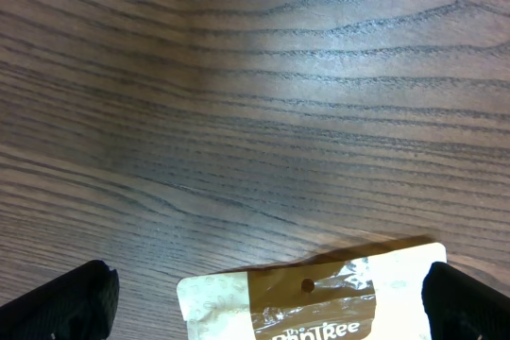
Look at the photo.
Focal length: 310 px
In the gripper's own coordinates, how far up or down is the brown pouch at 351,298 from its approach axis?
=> down: 2.7 inches
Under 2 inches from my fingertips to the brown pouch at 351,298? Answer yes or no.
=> no
